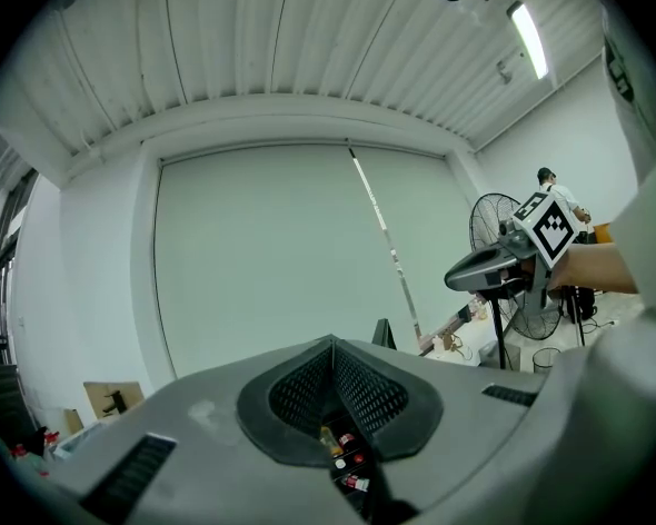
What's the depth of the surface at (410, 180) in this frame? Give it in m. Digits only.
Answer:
1.65
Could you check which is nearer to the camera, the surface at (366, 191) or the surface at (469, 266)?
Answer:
surface at (469, 266)
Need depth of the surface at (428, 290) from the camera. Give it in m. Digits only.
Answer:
1.37
